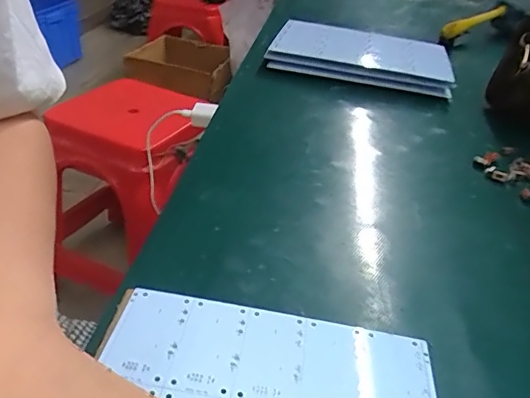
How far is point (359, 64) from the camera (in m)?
0.702
